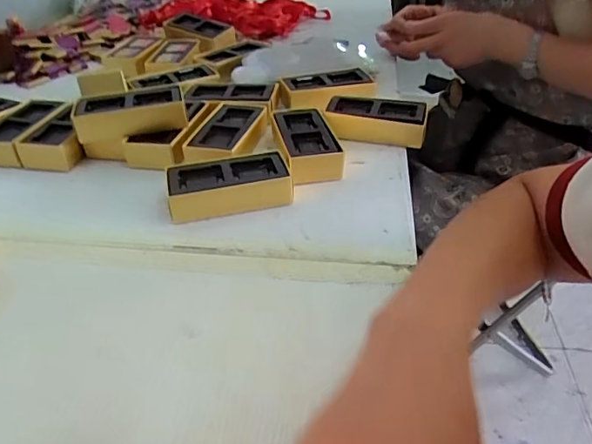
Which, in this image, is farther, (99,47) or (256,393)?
(99,47)

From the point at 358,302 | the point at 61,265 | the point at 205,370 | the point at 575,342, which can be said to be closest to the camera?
the point at 205,370

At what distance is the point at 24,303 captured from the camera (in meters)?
0.381

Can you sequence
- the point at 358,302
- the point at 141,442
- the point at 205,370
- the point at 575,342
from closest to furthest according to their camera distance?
the point at 141,442 → the point at 205,370 → the point at 358,302 → the point at 575,342

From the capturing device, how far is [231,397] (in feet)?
1.024

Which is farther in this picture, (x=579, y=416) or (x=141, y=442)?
(x=579, y=416)

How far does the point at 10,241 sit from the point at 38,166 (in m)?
0.129

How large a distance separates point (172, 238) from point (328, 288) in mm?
148

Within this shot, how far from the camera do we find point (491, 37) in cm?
72.2

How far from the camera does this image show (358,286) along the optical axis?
38.9 cm

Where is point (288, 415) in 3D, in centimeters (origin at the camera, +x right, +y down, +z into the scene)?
(-0.5, 11.7, 30.0)

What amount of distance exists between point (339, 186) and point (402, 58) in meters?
0.391

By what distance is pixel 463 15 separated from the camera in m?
0.730

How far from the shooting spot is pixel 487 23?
71.9cm

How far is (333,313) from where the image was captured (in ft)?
1.193

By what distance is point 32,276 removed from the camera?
406 millimetres

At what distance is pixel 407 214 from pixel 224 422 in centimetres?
25.0

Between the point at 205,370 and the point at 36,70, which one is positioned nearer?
the point at 205,370

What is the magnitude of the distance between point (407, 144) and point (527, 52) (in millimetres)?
301

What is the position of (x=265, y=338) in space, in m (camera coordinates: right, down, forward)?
(-0.022, 0.082, 0.351)

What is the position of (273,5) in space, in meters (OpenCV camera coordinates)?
(-0.044, -0.424, 0.975)

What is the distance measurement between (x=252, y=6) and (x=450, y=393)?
0.913 metres

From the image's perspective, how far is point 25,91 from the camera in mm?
744
